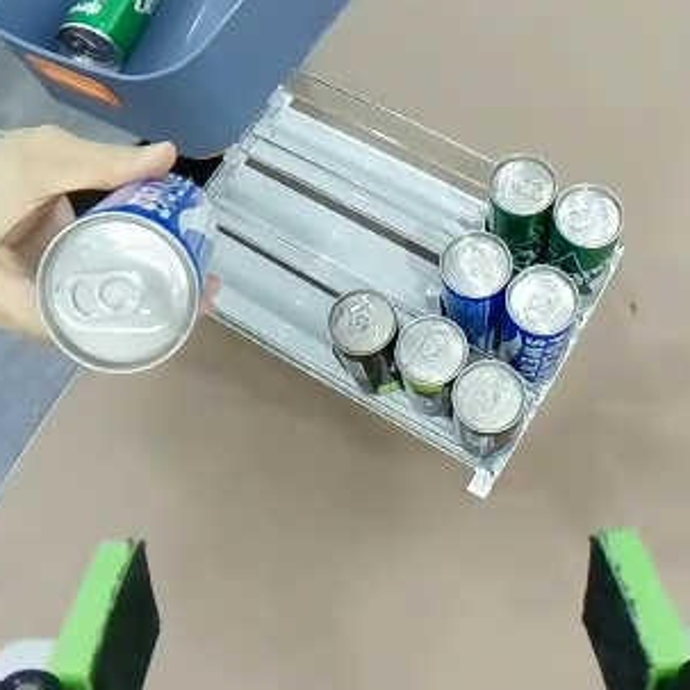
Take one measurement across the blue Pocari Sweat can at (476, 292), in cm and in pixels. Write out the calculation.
Actual size ≈ 4.3 cm
Opposite edges: (442, 292), (504, 292)
Size in the image = 504 - 442 = 62 px
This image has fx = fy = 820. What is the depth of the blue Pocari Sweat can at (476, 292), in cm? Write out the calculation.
Distance from the camera = focal length × actual size / size in the image = 820 × 4.3 / 62 = 56.9 cm
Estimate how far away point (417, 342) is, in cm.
57.8
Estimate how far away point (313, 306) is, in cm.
72.6
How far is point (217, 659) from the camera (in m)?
0.63
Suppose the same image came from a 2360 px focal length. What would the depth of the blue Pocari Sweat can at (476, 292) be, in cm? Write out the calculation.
Distance from the camera = focal length × actual size / size in the image = 2360 × 4.3 / 62 = 163.7 cm
